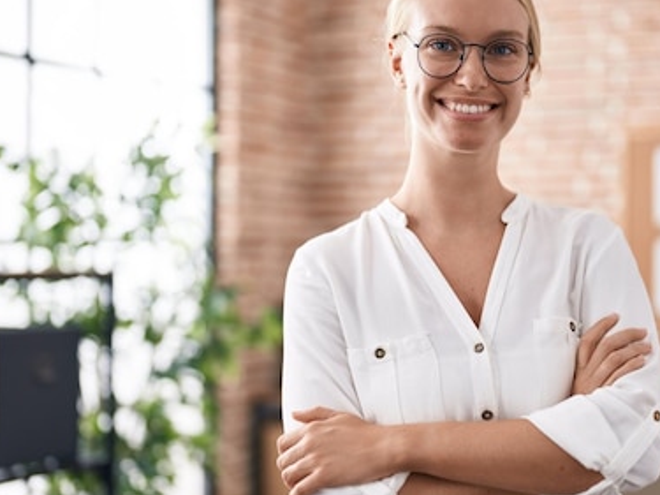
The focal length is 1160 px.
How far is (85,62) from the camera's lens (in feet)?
15.3

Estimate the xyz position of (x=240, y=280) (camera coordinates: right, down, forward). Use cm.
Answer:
(-41, 15, 537)

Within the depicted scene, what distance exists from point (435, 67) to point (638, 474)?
1.99 ft

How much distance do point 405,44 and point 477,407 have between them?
0.51 metres

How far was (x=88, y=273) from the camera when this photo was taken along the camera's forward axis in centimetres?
357

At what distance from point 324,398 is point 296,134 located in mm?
4265

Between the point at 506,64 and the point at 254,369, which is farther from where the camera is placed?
the point at 254,369

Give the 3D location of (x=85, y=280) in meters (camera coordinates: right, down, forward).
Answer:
(-0.87, 0.12, 4.15)

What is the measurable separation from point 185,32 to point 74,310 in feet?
5.95

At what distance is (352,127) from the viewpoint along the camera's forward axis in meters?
5.77

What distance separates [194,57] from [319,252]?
384 cm

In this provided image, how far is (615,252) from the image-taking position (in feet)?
5.28

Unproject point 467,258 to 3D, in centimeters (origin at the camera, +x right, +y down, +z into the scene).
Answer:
(19, 1, 163)

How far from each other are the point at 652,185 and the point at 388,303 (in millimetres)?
3638

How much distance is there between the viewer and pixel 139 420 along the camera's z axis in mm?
4227

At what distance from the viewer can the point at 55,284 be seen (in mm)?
4071

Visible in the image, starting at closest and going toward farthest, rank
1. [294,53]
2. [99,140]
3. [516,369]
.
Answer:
[516,369] → [99,140] → [294,53]

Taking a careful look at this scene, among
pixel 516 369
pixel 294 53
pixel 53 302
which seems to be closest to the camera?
pixel 516 369

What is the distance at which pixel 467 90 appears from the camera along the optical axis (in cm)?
154

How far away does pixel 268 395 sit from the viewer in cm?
550

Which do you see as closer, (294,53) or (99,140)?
(99,140)

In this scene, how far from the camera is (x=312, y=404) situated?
1.60 metres
